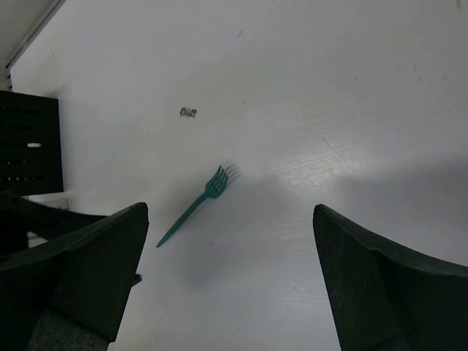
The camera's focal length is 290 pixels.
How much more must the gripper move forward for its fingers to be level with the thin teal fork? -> ~5.1 inches
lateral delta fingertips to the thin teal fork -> 1.0 inches left
